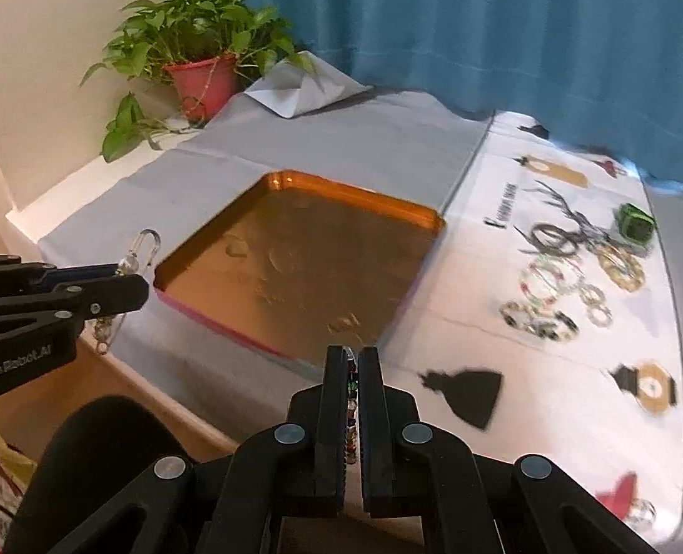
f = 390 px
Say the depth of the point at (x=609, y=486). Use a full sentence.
From the lens, the point at (x=609, y=486) is about 206 mm away.
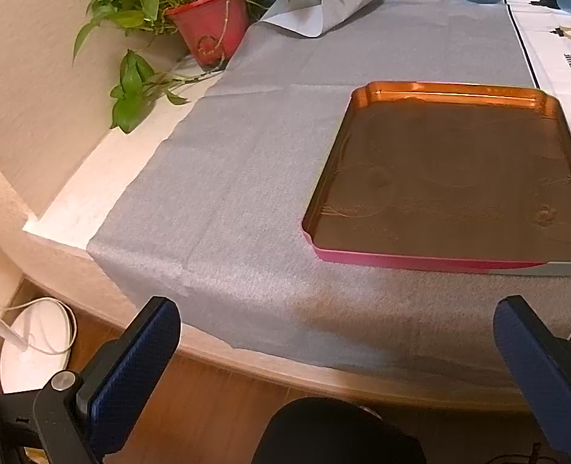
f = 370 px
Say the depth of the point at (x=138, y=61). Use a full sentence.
From the lens, the point at (x=138, y=61) is about 579 mm away.
